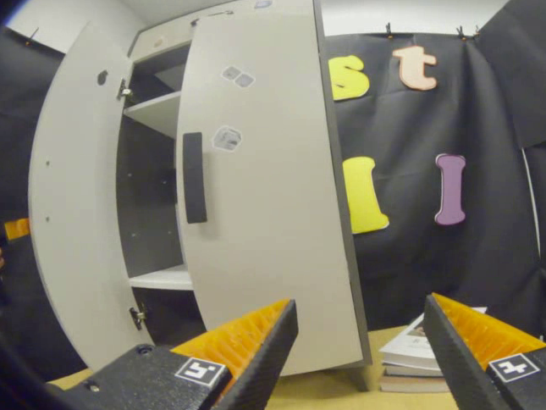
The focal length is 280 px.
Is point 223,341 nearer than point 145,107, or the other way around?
point 223,341

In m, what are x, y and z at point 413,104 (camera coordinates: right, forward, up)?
(0.465, 0.780, 0.400)

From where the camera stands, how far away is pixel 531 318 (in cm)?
58.3

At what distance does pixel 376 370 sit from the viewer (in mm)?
504

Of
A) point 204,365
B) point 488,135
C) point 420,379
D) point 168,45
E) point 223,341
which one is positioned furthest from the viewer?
point 488,135

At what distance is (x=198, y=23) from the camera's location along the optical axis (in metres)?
0.47

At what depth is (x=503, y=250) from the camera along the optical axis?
0.67m

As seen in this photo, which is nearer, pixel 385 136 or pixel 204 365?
pixel 204 365

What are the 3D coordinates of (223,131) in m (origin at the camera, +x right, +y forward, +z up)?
(-0.084, 0.409, 0.127)

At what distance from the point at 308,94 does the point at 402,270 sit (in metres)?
0.71

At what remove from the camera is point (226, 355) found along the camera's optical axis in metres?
0.10

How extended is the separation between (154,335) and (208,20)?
32.01 inches

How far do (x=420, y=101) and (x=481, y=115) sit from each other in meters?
0.23

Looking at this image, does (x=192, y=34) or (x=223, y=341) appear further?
(x=192, y=34)

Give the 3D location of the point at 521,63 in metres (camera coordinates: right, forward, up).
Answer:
(0.770, 0.485, 0.549)

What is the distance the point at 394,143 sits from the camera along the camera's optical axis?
800 millimetres

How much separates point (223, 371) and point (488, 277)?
1001 mm

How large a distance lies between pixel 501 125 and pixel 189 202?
970 millimetres

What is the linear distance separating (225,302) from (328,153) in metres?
0.31

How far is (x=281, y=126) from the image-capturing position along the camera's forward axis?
16.44 inches

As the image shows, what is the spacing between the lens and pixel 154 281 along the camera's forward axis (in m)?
0.52

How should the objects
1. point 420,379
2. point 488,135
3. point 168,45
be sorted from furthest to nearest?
point 488,135 → point 168,45 → point 420,379

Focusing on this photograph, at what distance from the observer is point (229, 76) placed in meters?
0.42
